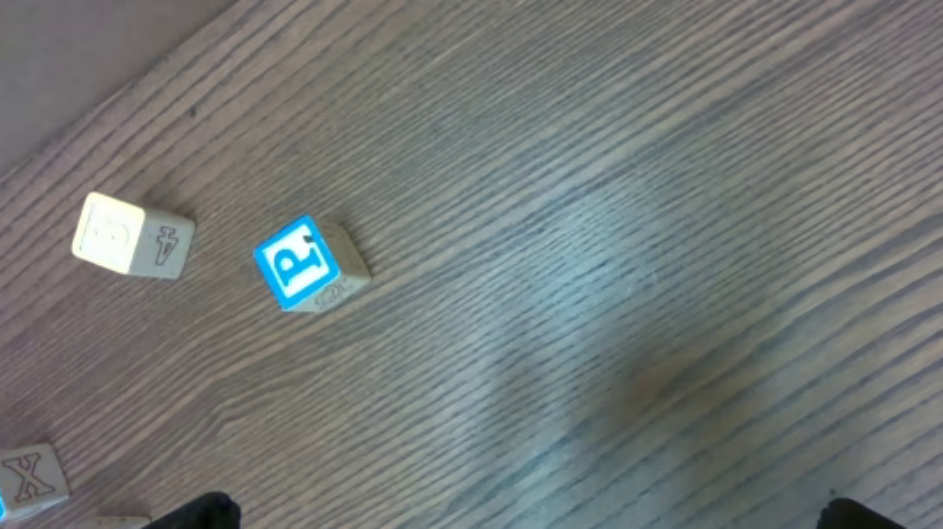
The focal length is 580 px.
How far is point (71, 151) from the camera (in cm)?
28.5
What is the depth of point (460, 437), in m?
0.254
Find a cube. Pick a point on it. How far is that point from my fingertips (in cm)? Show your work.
Where the fingertips would meet: pixel (540, 527), depth ≈ 9.5 cm
Cube: pixel (131, 239), depth ≈ 24.5 cm
Ahead = object depth - fingertip depth = 24.5 - 9.5 = 15.0 cm
Right of the fingertips ≈ -17.6 cm
Down from the fingertips ≈ -6.8 cm
Total distance = √(ahead² + right² + down²) = √(15.0² + (-17.6)² + (-6.8)²) = 24.1 cm
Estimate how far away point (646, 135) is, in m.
0.242
